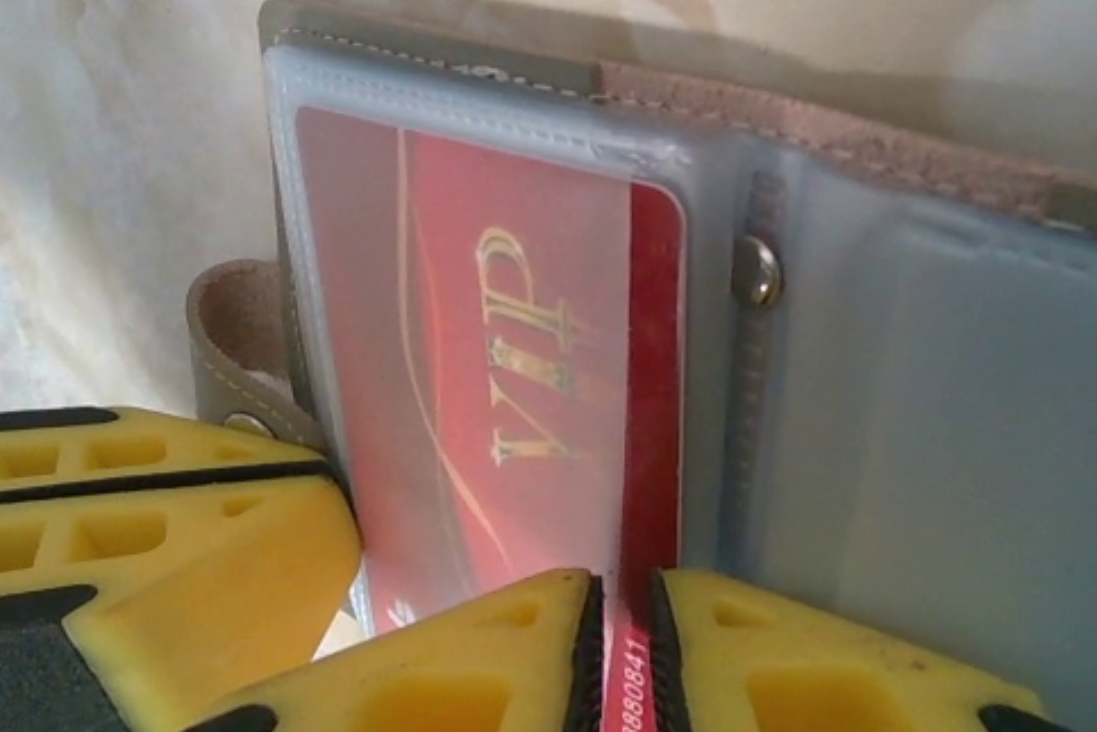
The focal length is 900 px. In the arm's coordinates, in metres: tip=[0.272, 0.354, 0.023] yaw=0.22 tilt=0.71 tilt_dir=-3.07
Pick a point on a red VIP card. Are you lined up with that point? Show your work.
Red VIP card: pixel (514, 378)
Where the gripper would land if lowered vertically: (641, 602)
Offset right in the image ~ -0.017 m
Offset up in the image ~ 0.022 m
Image right, in the arm's axes = (cos(yaw), sin(yaw)) = (cos(0.22), sin(0.22)) = (0.976, 0.218)
Image up, in the arm's axes = (-sin(yaw), cos(yaw)) = (-0.218, 0.976)
Move = offset right * image right + offset up * image up = -0.017 * (0.976, 0.218) + 0.022 * (-0.218, 0.976) = (-0.021, 0.018) m
New position = tip + move = (0.272, 0.354) + (-0.021, 0.018) = (0.251, 0.372) m
Length of the move = sqrt((-0.021)**2 + 0.018**2) = 0.028 m
Lined up (within 0.02 m)? 0.028 >= 0.02, so no
